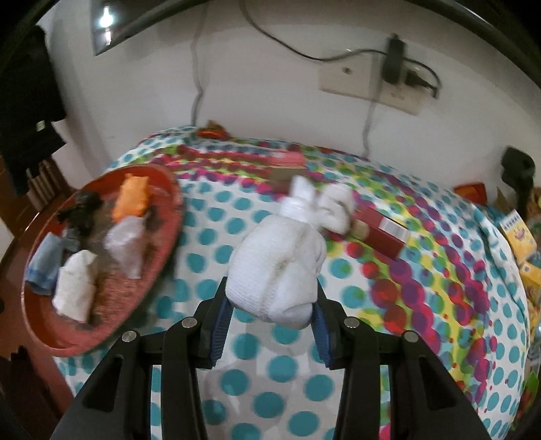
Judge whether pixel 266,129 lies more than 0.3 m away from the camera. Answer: Yes.
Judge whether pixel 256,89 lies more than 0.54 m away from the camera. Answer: No.
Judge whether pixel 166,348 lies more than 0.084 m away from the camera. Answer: No.
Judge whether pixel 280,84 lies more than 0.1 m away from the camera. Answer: Yes.
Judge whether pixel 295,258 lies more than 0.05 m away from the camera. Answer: Yes.
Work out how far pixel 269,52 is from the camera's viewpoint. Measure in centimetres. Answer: Approx. 26.2 cm.
